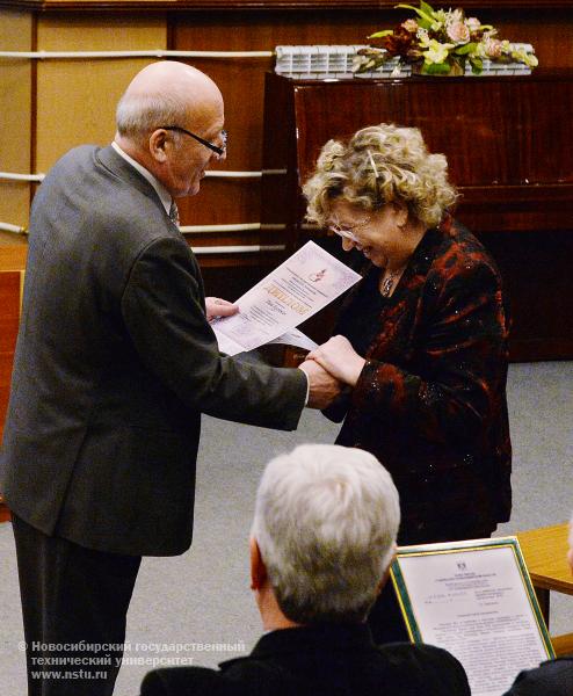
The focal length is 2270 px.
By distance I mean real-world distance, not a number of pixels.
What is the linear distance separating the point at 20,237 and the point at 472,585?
6644mm

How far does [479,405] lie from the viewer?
4.62m

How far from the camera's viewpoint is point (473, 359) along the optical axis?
4.60 metres

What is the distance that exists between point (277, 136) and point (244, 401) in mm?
6176

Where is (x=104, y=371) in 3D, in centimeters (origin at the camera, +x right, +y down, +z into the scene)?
(-35, 5, 438)

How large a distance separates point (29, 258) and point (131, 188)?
0.33 m

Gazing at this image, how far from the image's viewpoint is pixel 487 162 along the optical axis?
10666 mm

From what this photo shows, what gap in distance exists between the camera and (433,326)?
4.62 metres

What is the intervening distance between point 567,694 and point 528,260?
8643mm

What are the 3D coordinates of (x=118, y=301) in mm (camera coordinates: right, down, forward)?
(-315, -88, 4270)

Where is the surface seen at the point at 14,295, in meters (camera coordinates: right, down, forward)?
(-0.92, -0.18, 7.66)

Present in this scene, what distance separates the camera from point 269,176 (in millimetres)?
10812

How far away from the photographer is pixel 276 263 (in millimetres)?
10766

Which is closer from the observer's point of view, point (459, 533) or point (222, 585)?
point (459, 533)

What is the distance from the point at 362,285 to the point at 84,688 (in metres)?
1.08

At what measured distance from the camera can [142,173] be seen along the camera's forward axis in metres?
4.44

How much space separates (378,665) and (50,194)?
1.89 meters

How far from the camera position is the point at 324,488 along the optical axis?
2922mm

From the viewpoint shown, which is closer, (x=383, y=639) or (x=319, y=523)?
(x=319, y=523)

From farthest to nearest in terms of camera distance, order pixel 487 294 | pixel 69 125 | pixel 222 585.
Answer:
1. pixel 69 125
2. pixel 222 585
3. pixel 487 294

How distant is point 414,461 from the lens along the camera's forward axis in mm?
4767

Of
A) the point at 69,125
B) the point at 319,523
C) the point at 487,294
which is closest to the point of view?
the point at 319,523

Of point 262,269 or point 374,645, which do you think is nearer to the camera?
point 374,645
